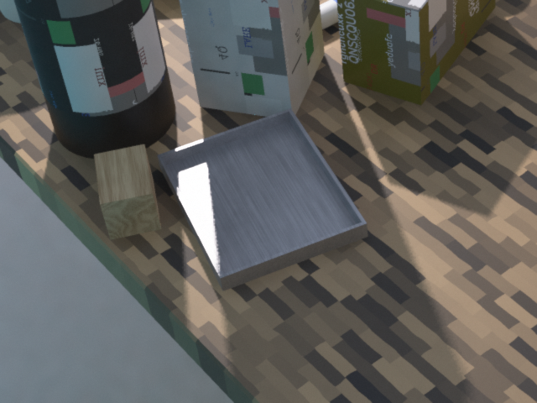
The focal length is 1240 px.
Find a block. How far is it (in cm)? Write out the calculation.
Position in the image: (127, 191)
Edges: (118, 149), (135, 234)
Size in pixels = √((135 − 118)² + (234 − 149)²) = 87 px
Physical size ≈ 5.8 cm
Distance = focal length × physical size / size in pixels = 1240 × 5.8 / 87 = 82.7 cm
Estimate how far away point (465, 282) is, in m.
0.747
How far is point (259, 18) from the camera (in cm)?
80.9
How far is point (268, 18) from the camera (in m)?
0.807
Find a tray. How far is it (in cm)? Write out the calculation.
Position in the image: (260, 198)
Edges: (189, 223), (330, 170)
Size in pixels = √((330 − 189)² + (223 − 170)²) = 151 px
Physical size ≈ 10.0 cm
Distance = focal length × physical size / size in pixels = 1240 × 10.0 / 151 = 82.1 cm
